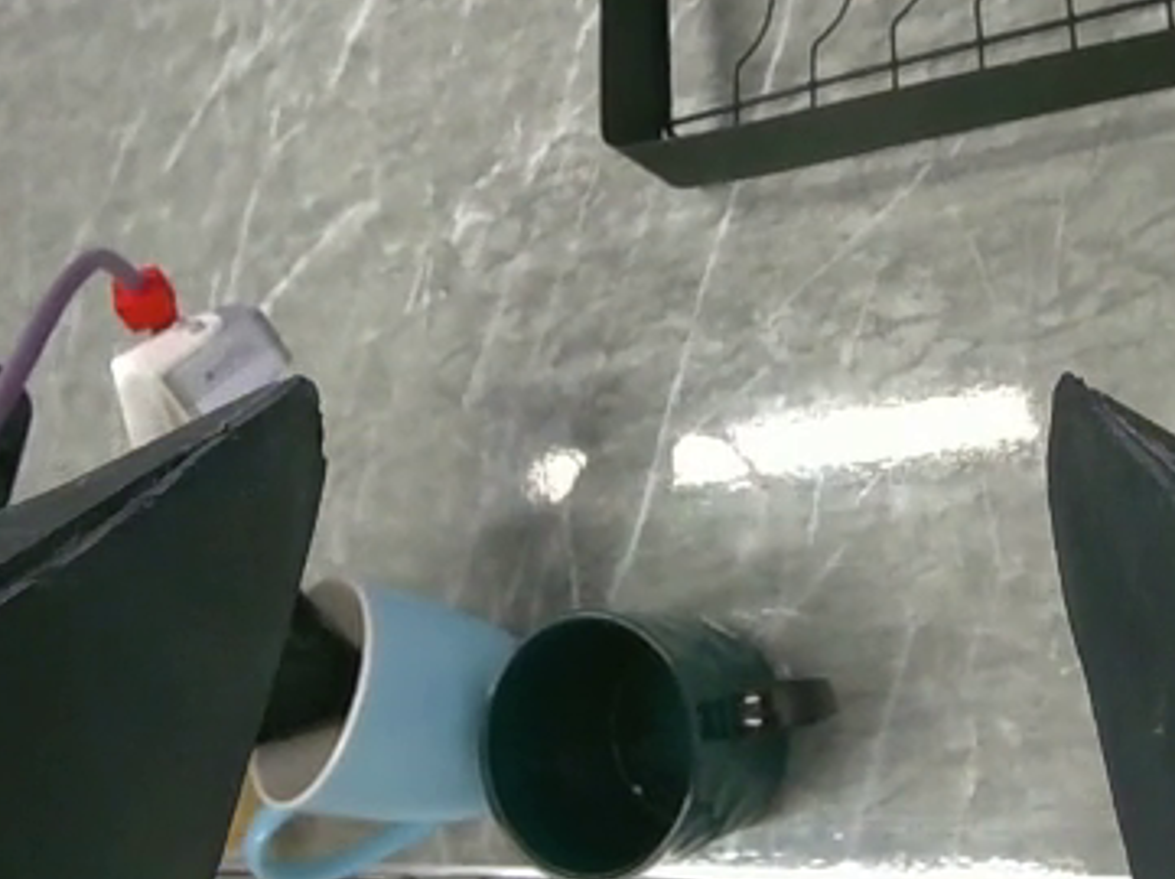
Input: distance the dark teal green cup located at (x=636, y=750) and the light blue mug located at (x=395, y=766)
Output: Approx. 9.4 cm.
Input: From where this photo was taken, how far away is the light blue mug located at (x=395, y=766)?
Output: Approx. 44.7 cm.
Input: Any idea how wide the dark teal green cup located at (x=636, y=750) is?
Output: Approx. 10.5 cm.
